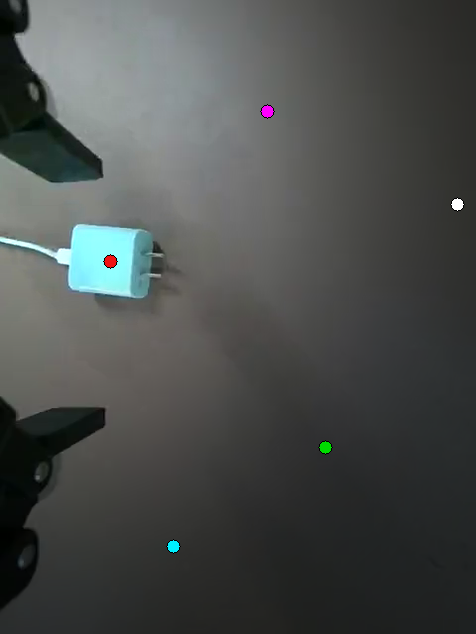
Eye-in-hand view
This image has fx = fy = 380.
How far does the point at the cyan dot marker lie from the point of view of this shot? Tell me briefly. Maybe 0.257 m.
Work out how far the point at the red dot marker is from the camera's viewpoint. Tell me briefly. Estimated at 0.232 m.
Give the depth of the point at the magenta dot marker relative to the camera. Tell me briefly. About 0.236 m.
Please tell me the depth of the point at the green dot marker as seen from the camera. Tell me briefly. 0.234 m from the camera.
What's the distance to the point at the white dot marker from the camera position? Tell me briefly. Approximately 0.215 m.
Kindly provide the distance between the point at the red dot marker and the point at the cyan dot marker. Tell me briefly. About 0.193 m apart.
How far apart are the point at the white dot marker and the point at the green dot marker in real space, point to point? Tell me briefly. The distance is about 0.161 m.
